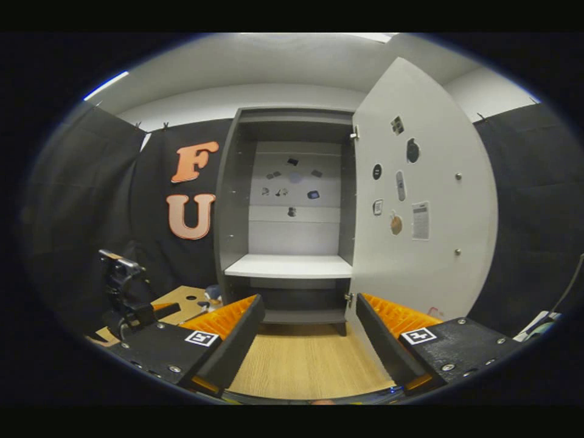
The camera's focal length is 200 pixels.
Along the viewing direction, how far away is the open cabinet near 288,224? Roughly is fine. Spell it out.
eighty-three centimetres
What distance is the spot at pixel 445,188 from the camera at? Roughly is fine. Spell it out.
seventeen centimetres
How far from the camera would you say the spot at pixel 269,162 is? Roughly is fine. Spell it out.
eighty-six centimetres
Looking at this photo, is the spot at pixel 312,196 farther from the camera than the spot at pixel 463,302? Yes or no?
yes
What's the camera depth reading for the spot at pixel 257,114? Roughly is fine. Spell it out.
sixty centimetres
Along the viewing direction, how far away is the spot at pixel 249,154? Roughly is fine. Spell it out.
seventy-five centimetres
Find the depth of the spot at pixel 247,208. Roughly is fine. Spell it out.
seventy-nine centimetres
